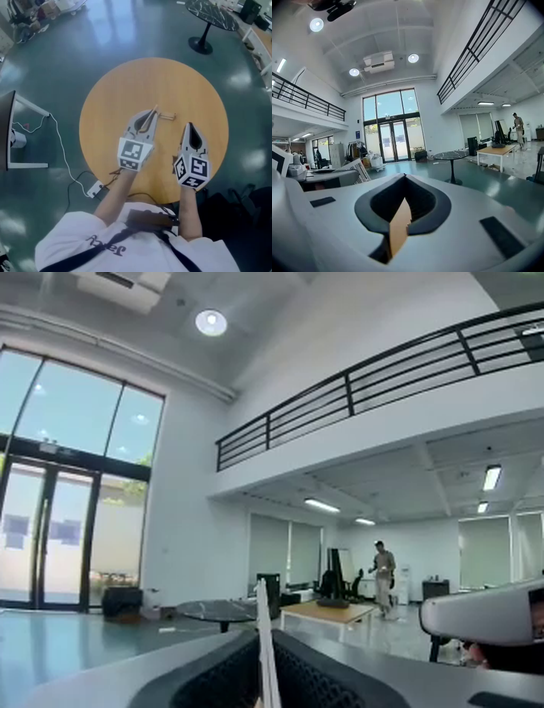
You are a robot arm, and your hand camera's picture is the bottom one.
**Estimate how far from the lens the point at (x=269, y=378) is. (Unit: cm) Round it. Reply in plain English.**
The point at (x=269, y=378) is at a depth of 420cm.

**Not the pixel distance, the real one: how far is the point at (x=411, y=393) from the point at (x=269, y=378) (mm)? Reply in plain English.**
In the real scene, the point at (x=411, y=393) and the point at (x=269, y=378) are separated by 2661mm, point to point.

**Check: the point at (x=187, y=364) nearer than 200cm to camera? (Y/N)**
N

